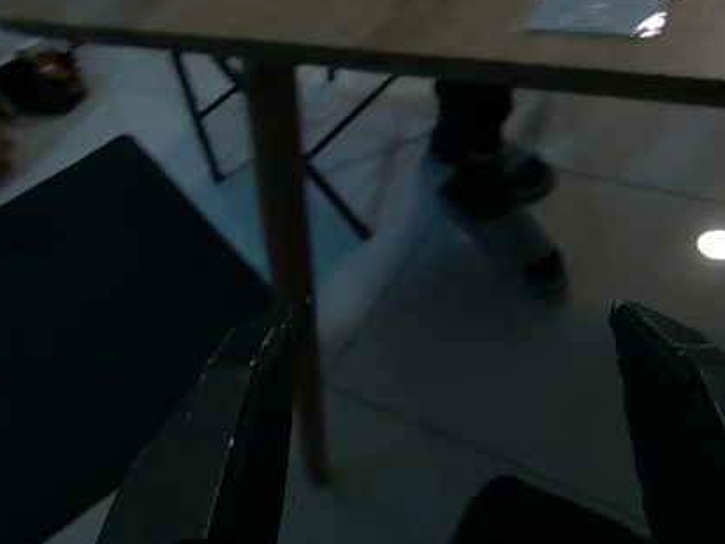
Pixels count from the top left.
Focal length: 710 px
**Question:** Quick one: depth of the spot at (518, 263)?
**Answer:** The camera sees the spot at (518, 263) at a depth of 104.9 centimeters.

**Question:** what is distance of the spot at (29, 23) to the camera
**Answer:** The z-distance from the camera to the spot at (29, 23) is 46.8 centimeters.

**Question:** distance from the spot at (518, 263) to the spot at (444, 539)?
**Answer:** The vector from the spot at (518, 263) to the spot at (444, 539) has a length of 40.8 centimeters.

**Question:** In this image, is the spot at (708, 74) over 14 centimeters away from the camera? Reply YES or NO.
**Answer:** YES

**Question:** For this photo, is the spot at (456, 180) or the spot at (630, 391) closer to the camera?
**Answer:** Between the spot at (630, 391) and the spot at (456, 180), the nearer to the camera turns out to be the spot at (630, 391).

